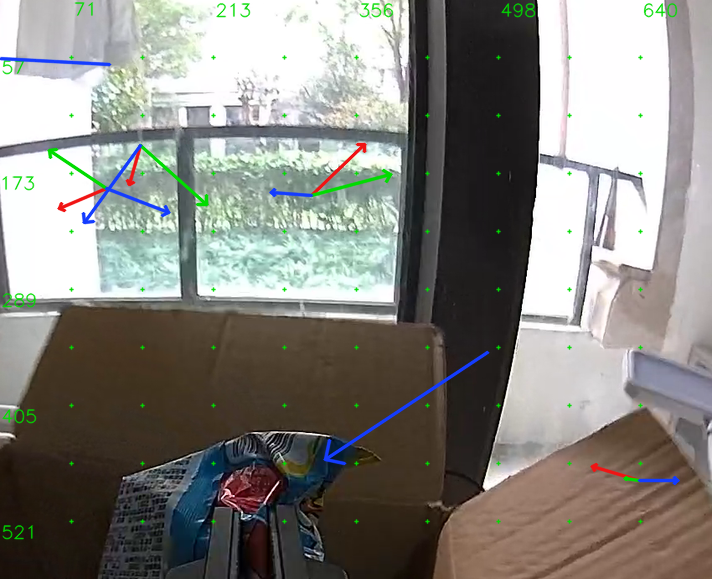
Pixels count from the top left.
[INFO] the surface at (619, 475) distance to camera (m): 0.19
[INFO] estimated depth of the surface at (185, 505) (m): 0.14
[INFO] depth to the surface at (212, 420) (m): 0.28
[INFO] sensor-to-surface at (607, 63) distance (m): 1.71
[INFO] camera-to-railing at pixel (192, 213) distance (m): 1.64
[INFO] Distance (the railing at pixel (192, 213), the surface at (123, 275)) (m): 0.34
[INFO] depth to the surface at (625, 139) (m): 1.79
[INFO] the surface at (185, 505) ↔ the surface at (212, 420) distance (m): 0.14
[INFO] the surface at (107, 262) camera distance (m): 1.68
